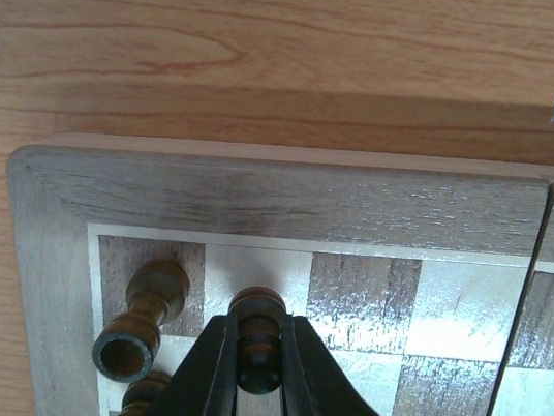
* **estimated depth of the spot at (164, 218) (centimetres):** 11
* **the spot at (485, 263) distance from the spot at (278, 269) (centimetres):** 6
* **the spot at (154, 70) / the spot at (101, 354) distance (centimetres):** 8
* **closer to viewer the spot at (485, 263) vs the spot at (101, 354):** spot at (101, 354)
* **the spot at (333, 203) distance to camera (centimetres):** 11
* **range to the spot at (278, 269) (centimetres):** 11
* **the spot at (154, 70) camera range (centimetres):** 12
